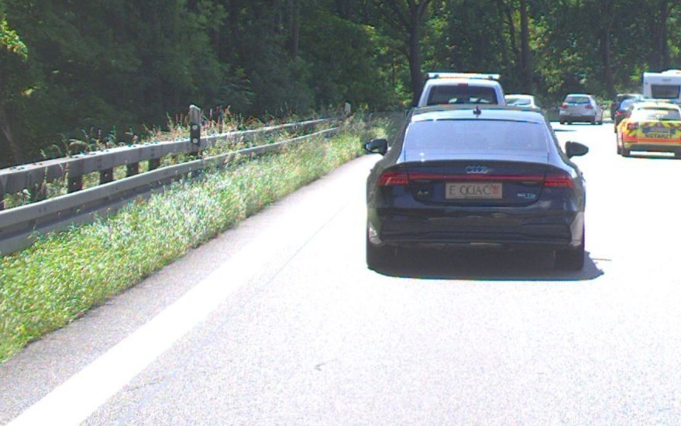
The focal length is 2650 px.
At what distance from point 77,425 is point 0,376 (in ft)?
6.68

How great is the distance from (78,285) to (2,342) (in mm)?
2531

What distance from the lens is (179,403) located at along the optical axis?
13.3 metres

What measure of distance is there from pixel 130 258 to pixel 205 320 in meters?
2.24

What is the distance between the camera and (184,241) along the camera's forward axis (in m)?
23.3

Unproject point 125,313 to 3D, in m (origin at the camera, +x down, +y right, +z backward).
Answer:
(0.69, -1.50, -18.66)

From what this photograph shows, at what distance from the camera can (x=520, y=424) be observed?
12.4 metres

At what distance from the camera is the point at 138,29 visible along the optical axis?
7301 centimetres

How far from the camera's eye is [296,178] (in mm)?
35705

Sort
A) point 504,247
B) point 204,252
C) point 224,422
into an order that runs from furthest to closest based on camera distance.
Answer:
point 204,252, point 504,247, point 224,422

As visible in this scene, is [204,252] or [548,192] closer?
[548,192]

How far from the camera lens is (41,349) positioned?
51.4 feet

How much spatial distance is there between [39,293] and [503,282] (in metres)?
6.02

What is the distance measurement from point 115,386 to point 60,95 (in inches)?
2216

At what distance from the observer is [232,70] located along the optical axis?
70.4m

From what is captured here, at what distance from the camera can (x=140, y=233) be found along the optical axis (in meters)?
21.9

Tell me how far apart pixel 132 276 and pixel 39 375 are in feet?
16.4

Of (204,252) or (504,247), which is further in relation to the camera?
(204,252)

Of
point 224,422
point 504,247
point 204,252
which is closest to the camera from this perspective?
point 224,422

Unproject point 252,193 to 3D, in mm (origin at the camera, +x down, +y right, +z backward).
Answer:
(-212, -961, -29071)

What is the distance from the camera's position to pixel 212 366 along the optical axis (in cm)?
1496

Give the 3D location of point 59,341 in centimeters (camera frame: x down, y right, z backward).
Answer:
(77, -171, -1634)
